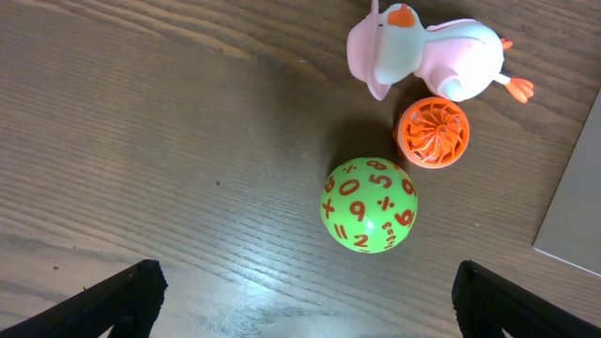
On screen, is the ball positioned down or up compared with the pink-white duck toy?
down
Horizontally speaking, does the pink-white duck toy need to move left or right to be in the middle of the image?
left
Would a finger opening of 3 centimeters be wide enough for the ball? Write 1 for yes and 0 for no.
0
